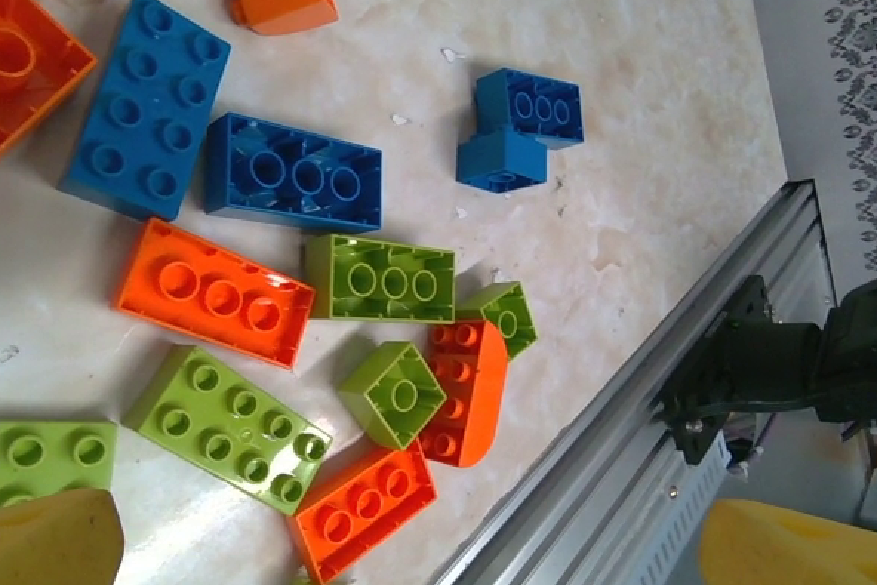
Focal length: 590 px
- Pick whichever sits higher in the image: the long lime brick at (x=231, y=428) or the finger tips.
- The long lime brick at (x=231, y=428).
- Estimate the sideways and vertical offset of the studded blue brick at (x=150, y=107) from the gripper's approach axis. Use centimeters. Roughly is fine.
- Left 8 cm and up 5 cm.
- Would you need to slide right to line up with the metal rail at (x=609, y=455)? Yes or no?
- Yes.
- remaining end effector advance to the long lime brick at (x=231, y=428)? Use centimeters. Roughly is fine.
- 9 cm.
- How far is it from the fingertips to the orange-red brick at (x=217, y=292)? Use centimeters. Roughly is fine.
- 13 cm.
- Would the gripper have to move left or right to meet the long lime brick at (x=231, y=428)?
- Left.
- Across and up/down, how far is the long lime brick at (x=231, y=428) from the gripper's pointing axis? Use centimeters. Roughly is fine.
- Left 6 cm and down 5 cm.
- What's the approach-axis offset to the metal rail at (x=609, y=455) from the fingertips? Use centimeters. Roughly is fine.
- 23 cm.
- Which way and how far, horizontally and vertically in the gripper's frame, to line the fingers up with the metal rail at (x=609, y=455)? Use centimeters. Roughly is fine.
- Right 13 cm and down 18 cm.
